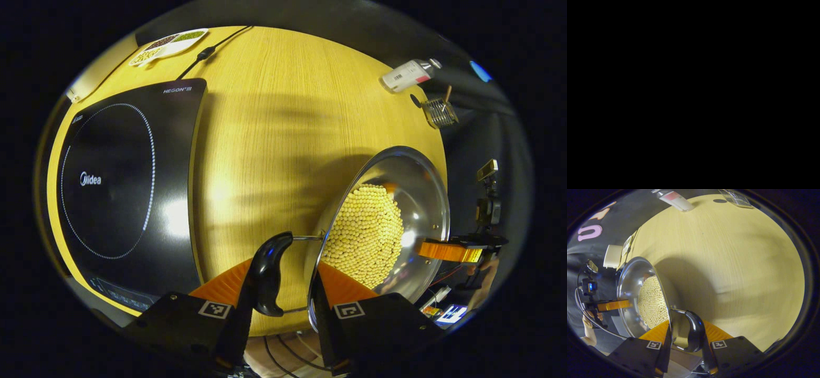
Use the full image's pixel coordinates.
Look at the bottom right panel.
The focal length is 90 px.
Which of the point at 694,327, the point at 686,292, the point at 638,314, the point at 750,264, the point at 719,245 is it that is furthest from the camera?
the point at 638,314

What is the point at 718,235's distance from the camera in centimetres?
16.9

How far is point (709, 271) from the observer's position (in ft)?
0.602

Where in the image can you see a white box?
(612, 256)

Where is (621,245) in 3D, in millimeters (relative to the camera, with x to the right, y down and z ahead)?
(-671, -427, 500)

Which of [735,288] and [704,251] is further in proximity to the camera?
[704,251]

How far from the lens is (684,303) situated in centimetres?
21.3

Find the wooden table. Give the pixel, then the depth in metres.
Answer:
[732,267], 0.161 metres

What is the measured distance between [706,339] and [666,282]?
0.109m

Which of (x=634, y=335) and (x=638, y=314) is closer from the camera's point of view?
(x=634, y=335)

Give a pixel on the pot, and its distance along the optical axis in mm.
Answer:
(630,280), 224 mm

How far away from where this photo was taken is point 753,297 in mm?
140

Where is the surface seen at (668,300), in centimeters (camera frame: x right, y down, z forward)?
(-3.5, 2.8, 11.3)

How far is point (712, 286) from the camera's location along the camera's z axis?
0.181 metres

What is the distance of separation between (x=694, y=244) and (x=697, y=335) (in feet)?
0.723

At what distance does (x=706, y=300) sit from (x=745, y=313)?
0.097m

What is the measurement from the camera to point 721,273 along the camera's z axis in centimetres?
17.2

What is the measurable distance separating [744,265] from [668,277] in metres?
0.200

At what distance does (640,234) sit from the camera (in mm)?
354

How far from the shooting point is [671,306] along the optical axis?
0.113 metres
